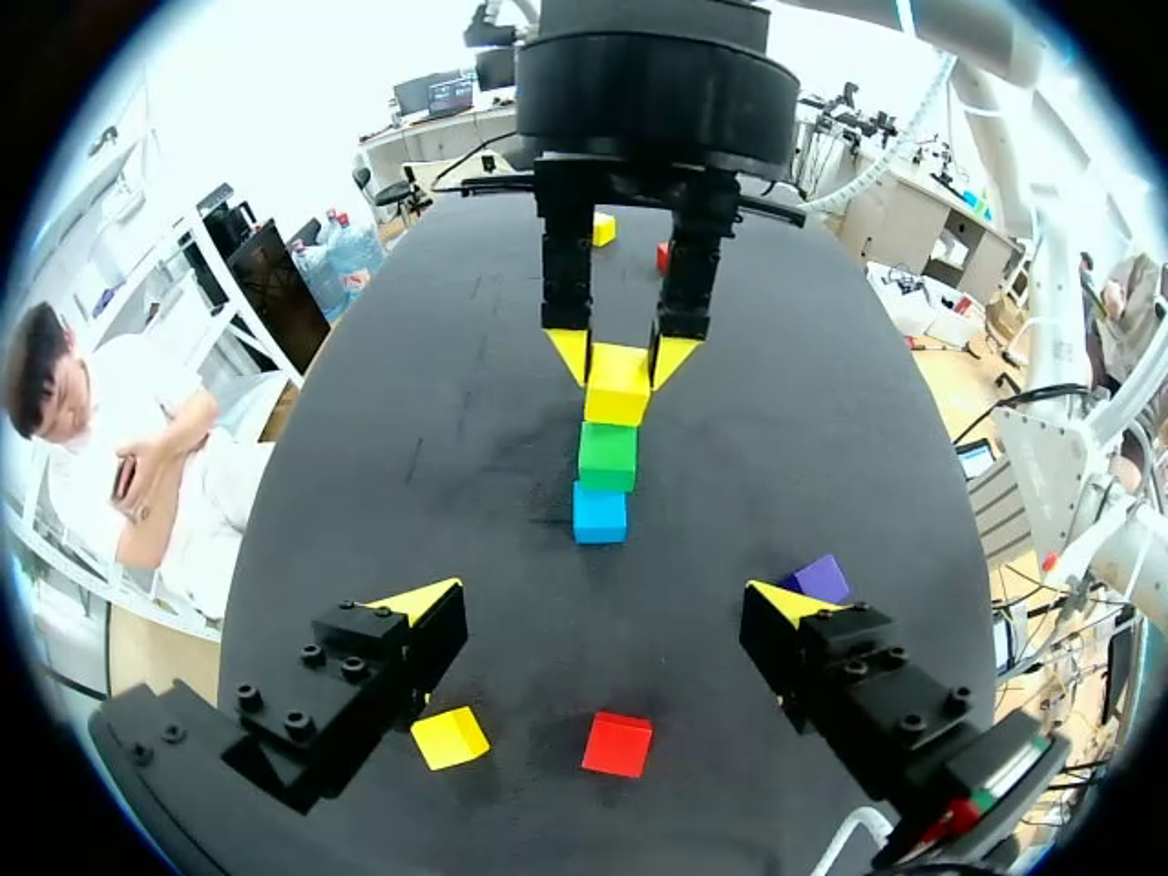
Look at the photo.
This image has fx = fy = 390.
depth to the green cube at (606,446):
207mm
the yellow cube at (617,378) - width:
29mm
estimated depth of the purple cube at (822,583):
189mm
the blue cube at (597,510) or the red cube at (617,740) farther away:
The blue cube
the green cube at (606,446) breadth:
30mm
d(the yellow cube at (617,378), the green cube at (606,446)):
39mm
